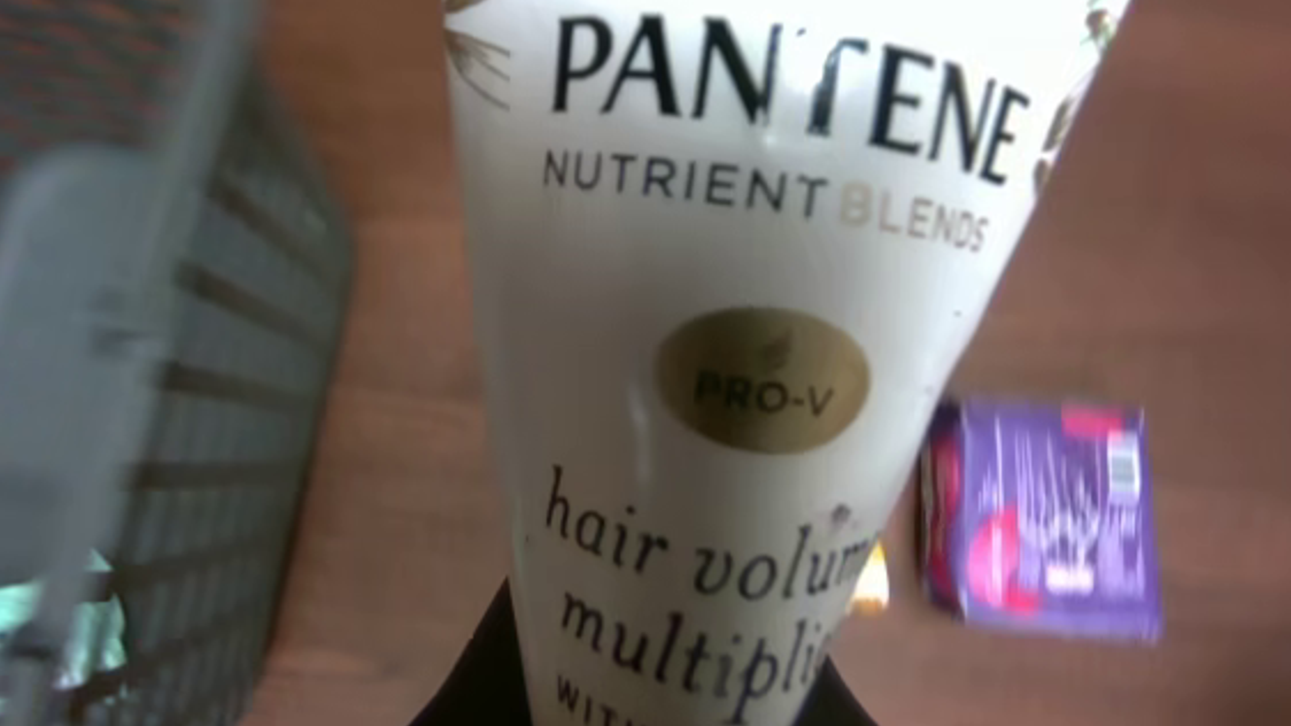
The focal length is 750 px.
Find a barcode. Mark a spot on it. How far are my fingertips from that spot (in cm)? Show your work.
Where the fingertips would meet: pixel (614, 584), depth ≈ 9.5 cm
Barcode: pixel (1122, 451), depth ≈ 44.3 cm
Ahead = object depth - fingertip depth = 44.3 - 9.5 = 34.8 cm
Right of the fingertips ≈ 30.1 cm
Down from the fingertips ≈ 4.5 cm
Straight-line distance = sqrt(ahead^2 + right^2 + down^2) = sqrt(34.8^2 + 30.1^2 + 4.5^2) = 46.2 cm
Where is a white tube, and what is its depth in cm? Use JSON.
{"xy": [770, 83], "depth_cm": 4.9}
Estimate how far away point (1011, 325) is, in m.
0.516
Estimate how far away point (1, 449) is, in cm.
44.5
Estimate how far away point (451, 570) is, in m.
0.471
